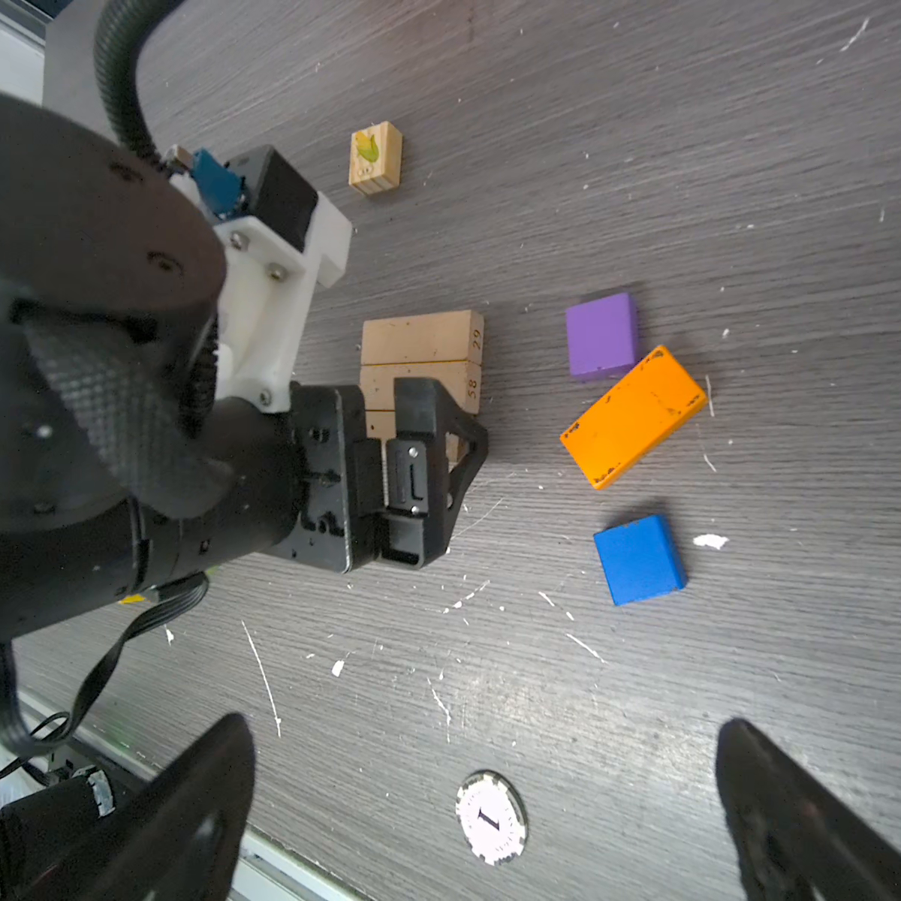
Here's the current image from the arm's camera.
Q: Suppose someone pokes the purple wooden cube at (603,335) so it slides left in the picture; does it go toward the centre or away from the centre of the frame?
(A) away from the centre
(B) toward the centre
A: (B)
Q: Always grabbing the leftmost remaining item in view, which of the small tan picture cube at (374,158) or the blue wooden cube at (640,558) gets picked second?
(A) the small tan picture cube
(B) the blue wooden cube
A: (B)
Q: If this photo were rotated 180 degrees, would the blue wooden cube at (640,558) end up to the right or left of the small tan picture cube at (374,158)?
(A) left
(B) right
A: (A)
